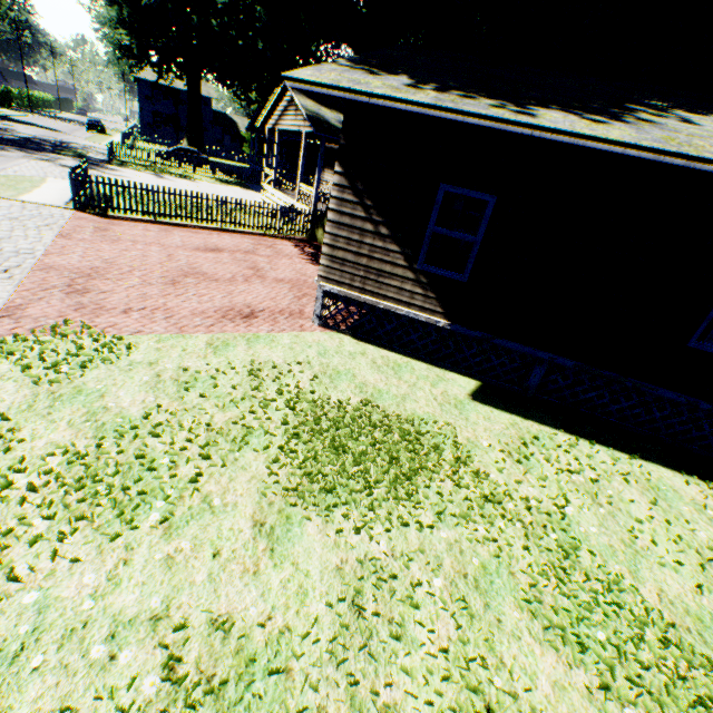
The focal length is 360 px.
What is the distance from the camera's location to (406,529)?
413 centimetres

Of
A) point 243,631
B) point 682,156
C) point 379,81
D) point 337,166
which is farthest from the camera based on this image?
point 337,166

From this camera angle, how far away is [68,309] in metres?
6.82

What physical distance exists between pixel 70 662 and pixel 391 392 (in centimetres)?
514

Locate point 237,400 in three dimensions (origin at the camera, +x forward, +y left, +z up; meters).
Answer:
(5.43, 1.81, -0.67)

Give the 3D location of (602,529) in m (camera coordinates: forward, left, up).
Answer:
(4.76, -3.28, -2.31)

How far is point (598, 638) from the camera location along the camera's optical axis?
136 inches

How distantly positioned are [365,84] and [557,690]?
771cm

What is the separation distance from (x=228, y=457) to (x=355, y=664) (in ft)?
8.47

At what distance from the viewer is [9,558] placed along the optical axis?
9.98ft

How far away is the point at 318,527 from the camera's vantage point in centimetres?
392

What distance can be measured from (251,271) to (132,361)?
5.96 m

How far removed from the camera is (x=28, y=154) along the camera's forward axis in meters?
21.6

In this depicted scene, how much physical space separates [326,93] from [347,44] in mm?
11610

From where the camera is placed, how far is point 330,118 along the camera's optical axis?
17078mm

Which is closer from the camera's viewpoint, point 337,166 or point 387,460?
point 387,460

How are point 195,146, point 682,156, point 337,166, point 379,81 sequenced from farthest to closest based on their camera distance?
1. point 195,146
2. point 337,166
3. point 379,81
4. point 682,156

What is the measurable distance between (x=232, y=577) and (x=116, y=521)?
4.26ft

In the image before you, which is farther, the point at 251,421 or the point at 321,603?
the point at 251,421

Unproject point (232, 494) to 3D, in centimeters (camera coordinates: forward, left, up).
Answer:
(406, 142, -157)

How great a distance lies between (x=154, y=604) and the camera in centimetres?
293

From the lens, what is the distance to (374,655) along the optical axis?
9.82ft

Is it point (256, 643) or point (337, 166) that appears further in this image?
point (337, 166)
